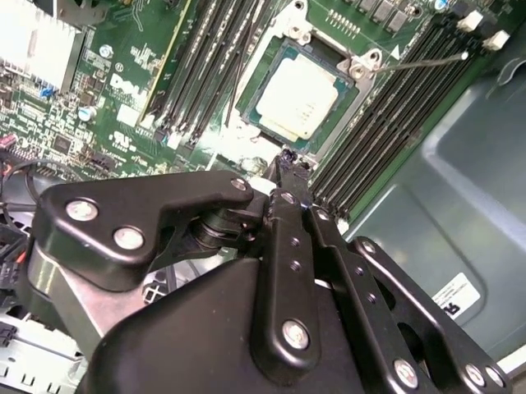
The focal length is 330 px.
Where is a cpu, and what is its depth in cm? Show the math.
Position in the image: (300, 95)
Opposite edges: (279, 126), (318, 65)
Size in the image = sqrt((318 - 279)^2 + (126 - 65)^2) = 72 px
Physical size ≈ 4.5 cm
Distance from the camera = focal length * physical size / size in the image = 330 * 4.5 / 72 = 20.6 cm
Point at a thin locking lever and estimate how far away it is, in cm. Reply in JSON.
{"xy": [419, 61], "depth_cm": 20.1}
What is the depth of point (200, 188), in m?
0.10
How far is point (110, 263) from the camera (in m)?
0.06
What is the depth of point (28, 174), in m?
0.25
